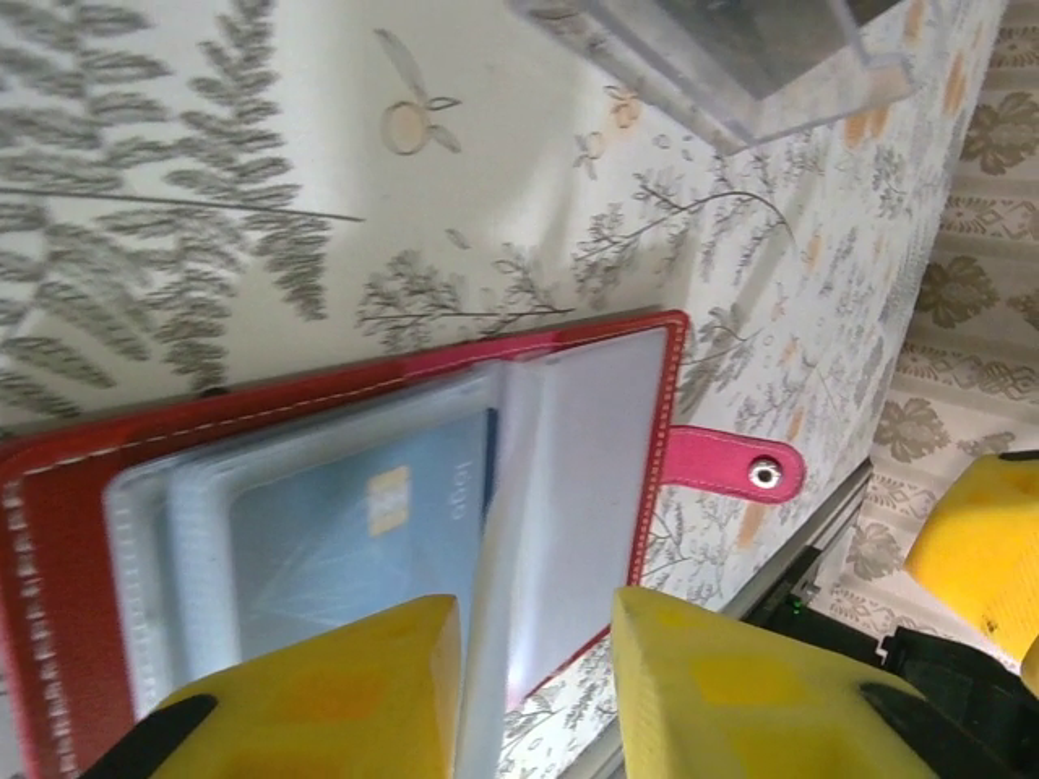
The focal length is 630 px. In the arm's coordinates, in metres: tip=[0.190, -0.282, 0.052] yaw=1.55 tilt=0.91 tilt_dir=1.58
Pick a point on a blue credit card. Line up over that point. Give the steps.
Blue credit card: pixel (366, 503)
Going straight down, the gripper lands at: (416, 553)
Gap right in the image ≈ -0.008 m
Gap up in the image ≈ 0.015 m
Image right, in the arm's axes = (cos(yaw), sin(yaw)) = (cos(1.55), sin(1.55)) = (0.021, 1.000)
Image up, in the arm's axes = (-sin(yaw), cos(yaw)) = (-1.000, 0.021)
Move = gap right × image right + gap up × image up = -0.008 × (0.021, 1.000) + 0.015 × (-1.000, 0.021) = (-0.015, -0.008) m
Target = tip + move = (0.190, -0.282) + (-0.015, -0.008) = (0.175, -0.290) m
Length of the move = √((-0.015)² + (-0.008)²) = 0.017 m
Lined up before moving (within 0.02 m)? 0.017 < 0.02, so yes
